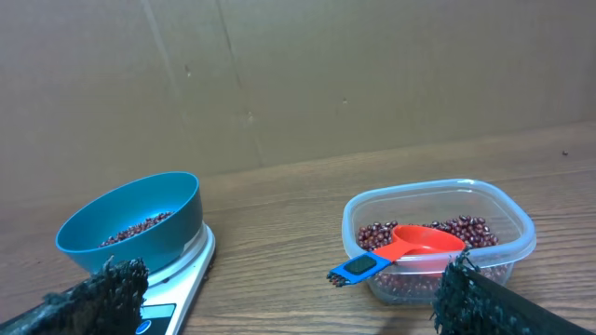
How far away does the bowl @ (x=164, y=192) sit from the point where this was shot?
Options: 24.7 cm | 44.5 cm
44.5 cm
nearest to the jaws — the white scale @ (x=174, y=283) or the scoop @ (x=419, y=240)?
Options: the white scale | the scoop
the scoop
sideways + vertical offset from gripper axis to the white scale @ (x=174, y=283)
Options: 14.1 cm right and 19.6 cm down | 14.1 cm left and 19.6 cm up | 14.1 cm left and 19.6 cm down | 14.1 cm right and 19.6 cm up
14.1 cm left and 19.6 cm down
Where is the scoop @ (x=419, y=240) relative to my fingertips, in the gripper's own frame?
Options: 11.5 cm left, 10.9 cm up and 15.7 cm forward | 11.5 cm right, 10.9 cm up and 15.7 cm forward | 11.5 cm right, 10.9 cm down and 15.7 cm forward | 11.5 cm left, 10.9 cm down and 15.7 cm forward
11.5 cm right, 10.9 cm down and 15.7 cm forward
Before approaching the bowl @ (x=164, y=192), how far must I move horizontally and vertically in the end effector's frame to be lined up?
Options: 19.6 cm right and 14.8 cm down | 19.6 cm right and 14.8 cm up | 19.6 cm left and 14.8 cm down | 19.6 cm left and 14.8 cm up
19.6 cm left and 14.8 cm down
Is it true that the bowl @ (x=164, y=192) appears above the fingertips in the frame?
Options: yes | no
yes
